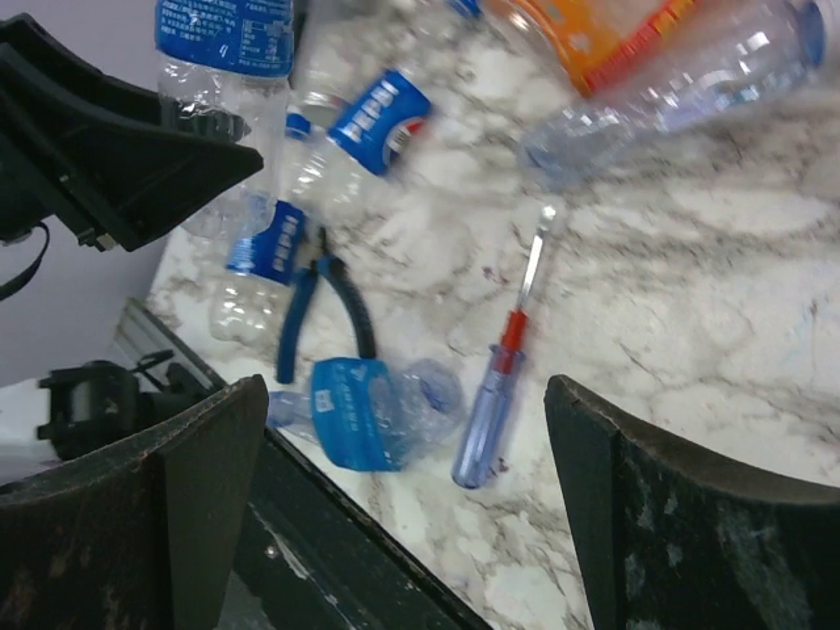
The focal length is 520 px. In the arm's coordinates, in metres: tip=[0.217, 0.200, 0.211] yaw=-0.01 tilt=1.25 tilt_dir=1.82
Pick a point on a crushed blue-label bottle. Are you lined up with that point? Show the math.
Crushed blue-label bottle: pixel (234, 36)
Where the gripper would land if lowered vertically: (621, 427)
Error right in the image ≈ -0.097 m
Error up in the image ≈ 0.180 m
Image right, in the arm's axes = (cos(yaw), sin(yaw)) = (cos(-0.01), sin(-0.01)) = (1.000, -0.010)
Image up, in the arm's axes = (-sin(yaw), cos(yaw)) = (0.010, 1.000)
Move = error right * image right + error up * image up = -0.097 * (1.000, -0.010) + 0.180 * (0.010, 1.000) = (-0.095, 0.181) m
New position = tip + move = (0.217, 0.200) + (-0.095, 0.181) = (0.122, 0.381) m
Distance to move = sqrt((-0.095)^2 + 0.181^2) = 0.204 m
Lined up (within 0.02 m)? 0.204 >= 0.02, so no
